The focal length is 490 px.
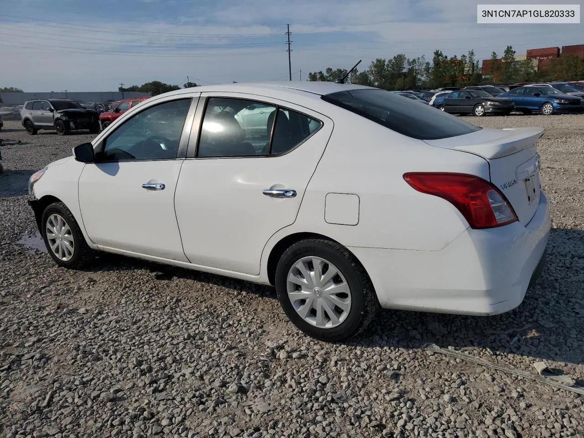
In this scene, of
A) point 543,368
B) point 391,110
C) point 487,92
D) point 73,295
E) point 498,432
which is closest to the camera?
point 498,432

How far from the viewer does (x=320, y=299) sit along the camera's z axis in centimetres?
324

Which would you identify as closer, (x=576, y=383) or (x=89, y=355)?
(x=576, y=383)

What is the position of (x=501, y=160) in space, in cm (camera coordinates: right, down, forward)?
(119, -33, 281)

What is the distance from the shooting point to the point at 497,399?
2.69m

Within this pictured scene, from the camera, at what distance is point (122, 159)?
13.9ft

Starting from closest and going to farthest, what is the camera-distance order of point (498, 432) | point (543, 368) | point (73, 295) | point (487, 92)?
point (498, 432) → point (543, 368) → point (73, 295) → point (487, 92)

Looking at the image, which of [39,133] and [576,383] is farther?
[39,133]

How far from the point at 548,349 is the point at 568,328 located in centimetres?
36

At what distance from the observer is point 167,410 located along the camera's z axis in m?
2.72

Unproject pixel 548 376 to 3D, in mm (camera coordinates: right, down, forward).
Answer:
(1486, 910, 2865)

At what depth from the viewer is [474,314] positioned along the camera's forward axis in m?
2.80

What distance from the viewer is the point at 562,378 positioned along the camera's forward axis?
2.82m

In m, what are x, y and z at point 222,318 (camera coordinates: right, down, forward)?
(-0.53, 0.76, 3.78)

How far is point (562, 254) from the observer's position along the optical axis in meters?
4.65

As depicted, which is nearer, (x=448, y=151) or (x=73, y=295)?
(x=448, y=151)

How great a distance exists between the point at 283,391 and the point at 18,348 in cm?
194

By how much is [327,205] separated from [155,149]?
1.74 metres

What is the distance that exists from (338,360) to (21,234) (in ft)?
16.0

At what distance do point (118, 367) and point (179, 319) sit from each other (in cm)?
71

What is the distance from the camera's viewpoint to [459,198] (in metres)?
2.69

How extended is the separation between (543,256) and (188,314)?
2.61 meters

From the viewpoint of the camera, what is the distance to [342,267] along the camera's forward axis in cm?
306
